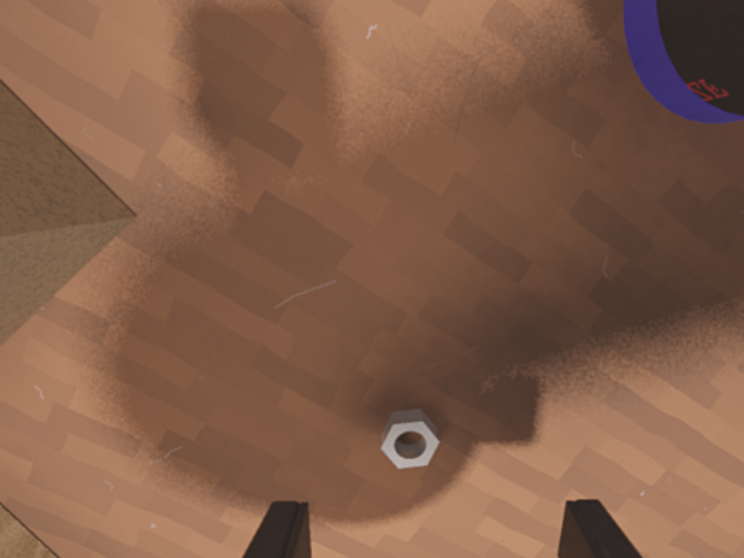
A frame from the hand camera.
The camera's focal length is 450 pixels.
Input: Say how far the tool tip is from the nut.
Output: 1.6 in
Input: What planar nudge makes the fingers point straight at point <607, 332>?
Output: 2.3 in right, 1.3 in up
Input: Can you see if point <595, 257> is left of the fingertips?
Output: nope
